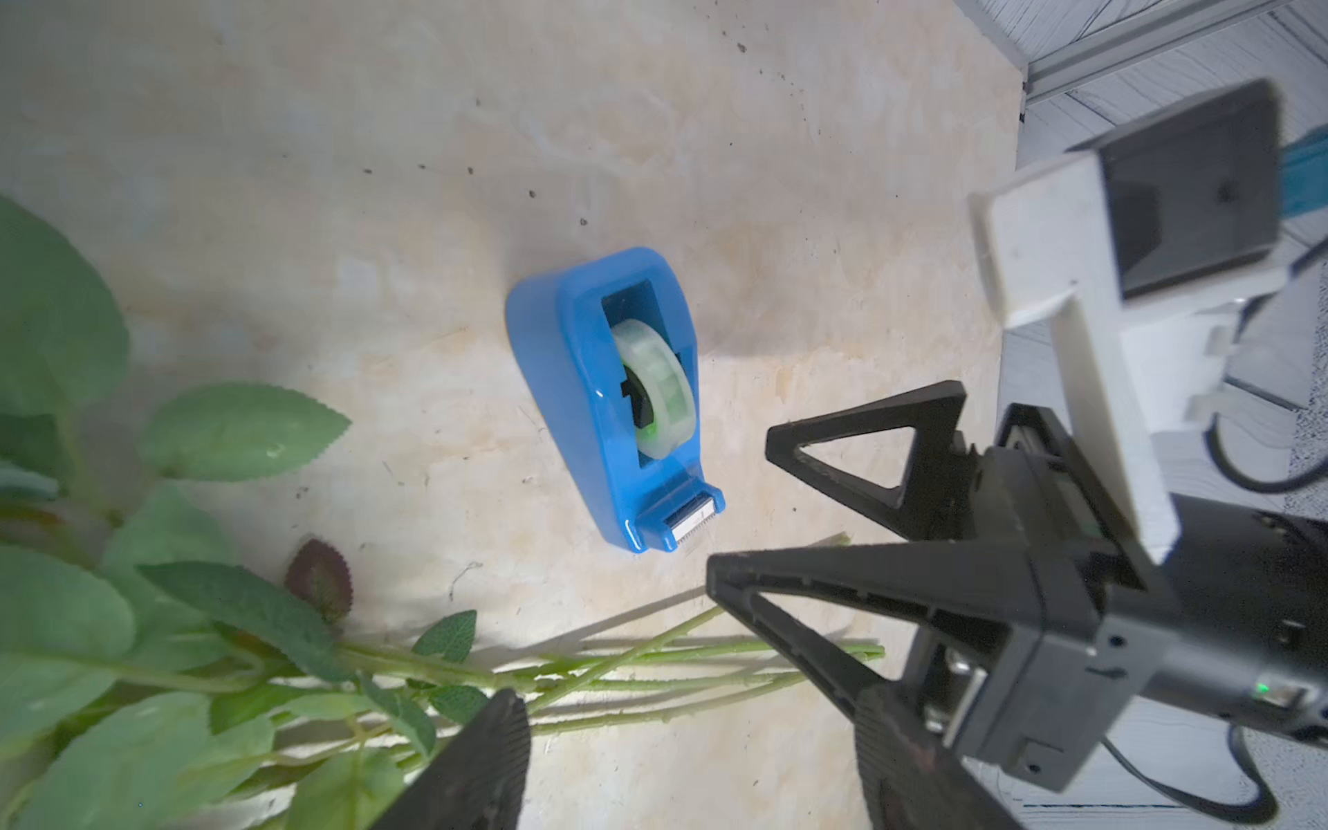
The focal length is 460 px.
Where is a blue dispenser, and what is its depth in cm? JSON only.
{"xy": [647, 496], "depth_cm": 18.9}
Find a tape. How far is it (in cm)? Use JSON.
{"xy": [657, 378], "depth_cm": 16.2}
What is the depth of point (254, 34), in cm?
13.3
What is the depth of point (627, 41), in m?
0.204
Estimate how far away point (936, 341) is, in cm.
41.8
